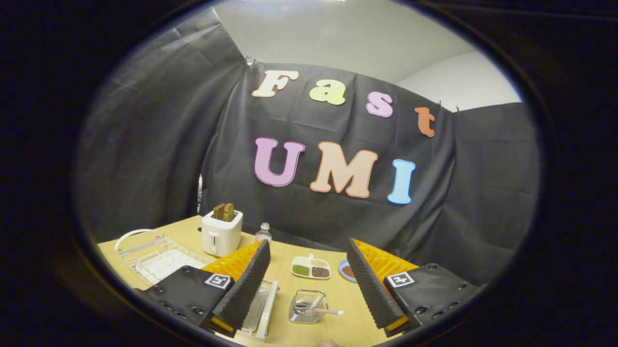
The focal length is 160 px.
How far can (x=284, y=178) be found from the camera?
92.4 cm

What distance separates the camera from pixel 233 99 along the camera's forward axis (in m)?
0.955

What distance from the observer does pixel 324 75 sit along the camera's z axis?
990 millimetres

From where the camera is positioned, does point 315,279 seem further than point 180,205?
No

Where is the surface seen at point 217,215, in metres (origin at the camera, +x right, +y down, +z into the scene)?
(-0.354, 0.153, 0.506)

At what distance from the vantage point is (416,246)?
0.823 m

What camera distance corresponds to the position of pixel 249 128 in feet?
3.133

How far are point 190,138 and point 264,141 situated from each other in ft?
1.636

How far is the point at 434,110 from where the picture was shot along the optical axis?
917 millimetres

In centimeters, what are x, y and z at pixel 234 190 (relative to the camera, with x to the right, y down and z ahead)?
(-49.4, 8.0, 93.1)

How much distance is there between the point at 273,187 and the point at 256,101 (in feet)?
2.405

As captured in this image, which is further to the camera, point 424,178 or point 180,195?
point 424,178

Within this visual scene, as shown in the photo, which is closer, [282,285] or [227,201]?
[282,285]

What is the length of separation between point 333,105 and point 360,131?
27.5cm

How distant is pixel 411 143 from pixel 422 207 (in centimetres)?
51.2

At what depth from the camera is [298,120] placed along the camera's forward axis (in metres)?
0.952

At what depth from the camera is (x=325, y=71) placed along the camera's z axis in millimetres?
995

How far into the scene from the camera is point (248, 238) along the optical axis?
0.703 meters

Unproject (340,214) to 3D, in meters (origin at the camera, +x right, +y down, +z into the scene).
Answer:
(0.166, 0.234, 0.892)

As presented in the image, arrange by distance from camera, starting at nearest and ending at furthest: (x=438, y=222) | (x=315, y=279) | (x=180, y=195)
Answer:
1. (x=315, y=279)
2. (x=180, y=195)
3. (x=438, y=222)

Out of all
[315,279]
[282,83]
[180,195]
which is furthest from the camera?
[282,83]

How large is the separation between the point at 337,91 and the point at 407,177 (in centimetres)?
84.6

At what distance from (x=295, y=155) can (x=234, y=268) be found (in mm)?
881
